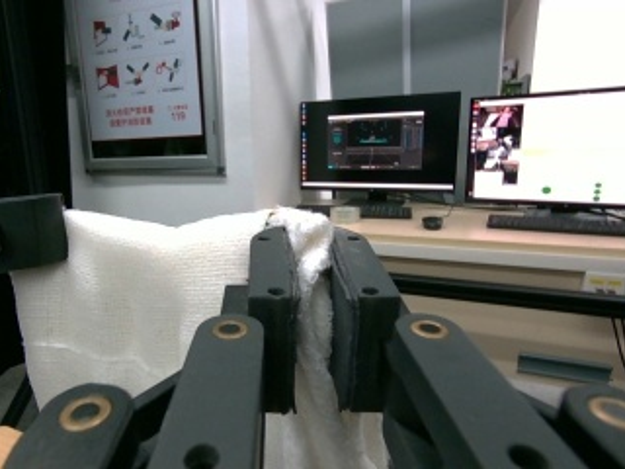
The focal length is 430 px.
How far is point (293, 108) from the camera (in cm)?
171.9
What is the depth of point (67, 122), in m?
1.363
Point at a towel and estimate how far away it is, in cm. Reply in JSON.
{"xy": [116, 305], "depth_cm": 13.5}
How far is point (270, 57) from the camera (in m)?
1.485
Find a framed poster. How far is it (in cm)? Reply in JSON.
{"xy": [143, 43], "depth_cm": 146.7}
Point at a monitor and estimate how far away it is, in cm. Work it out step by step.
Location: (575, 151)
Opposite edges: (573, 90), (575, 211)
Apparent size = √((575 - 573)² + (211 - 90)²) = 121 px
Real size ≈ 37.4 cm
Depth = focal length · real size / apparent size = 430 · 37.4 / 121 = 132.9 cm
